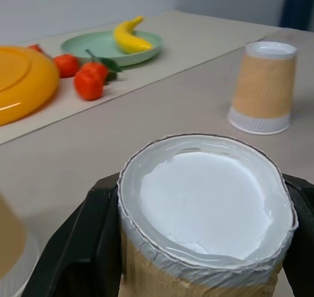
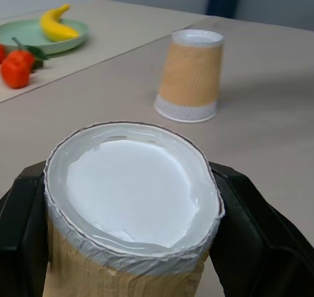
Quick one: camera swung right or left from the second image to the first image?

Left.

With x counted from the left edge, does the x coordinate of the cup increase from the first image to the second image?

No.

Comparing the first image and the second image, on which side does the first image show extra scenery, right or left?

Left.

